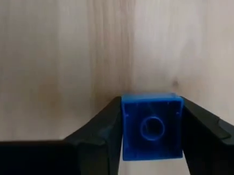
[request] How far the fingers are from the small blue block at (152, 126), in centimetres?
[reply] Around 2.4 centimetres
